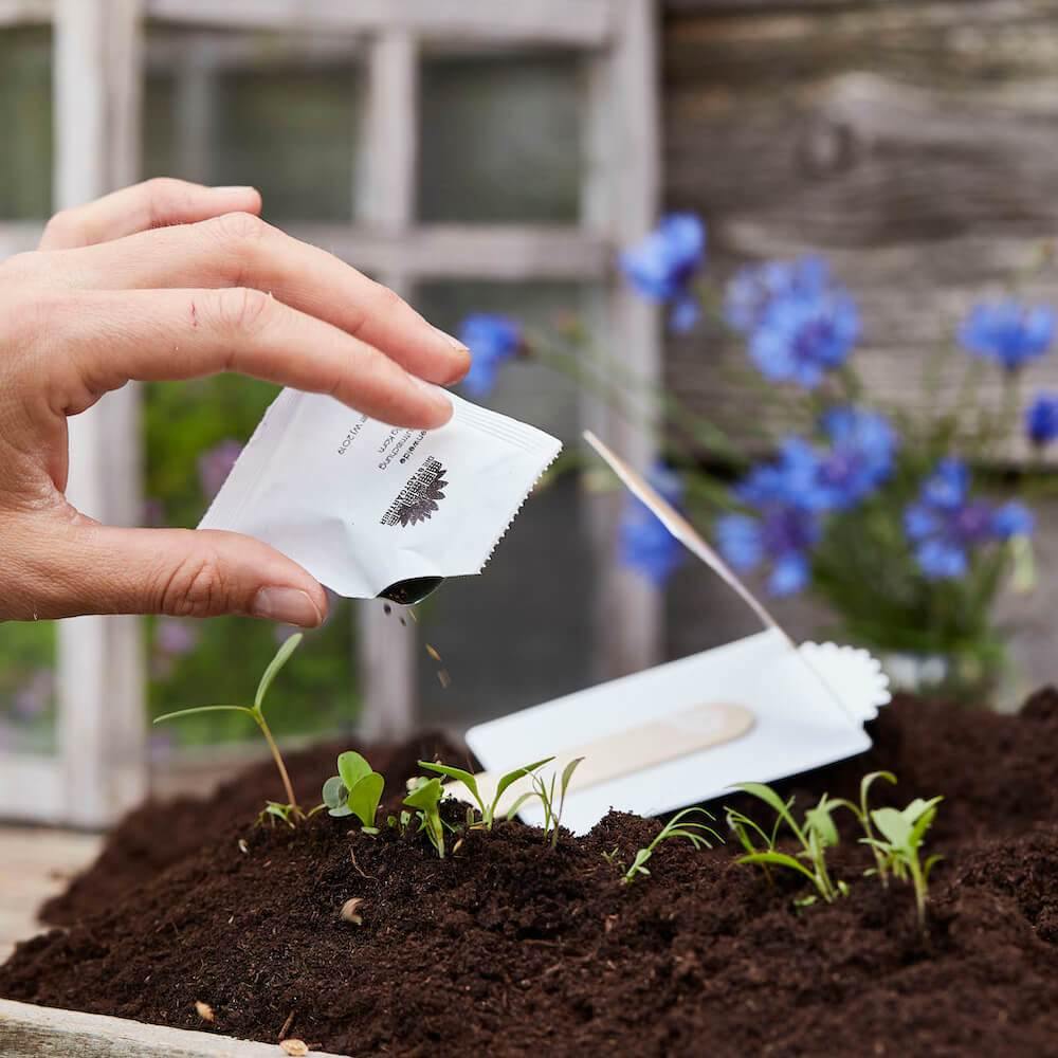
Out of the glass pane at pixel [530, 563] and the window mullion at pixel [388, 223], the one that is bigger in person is the window mullion.
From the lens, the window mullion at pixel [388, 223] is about 125 centimetres away.
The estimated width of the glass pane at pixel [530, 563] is 11 centimetres.
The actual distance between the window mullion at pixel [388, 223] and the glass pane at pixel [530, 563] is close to 24 centimetres.
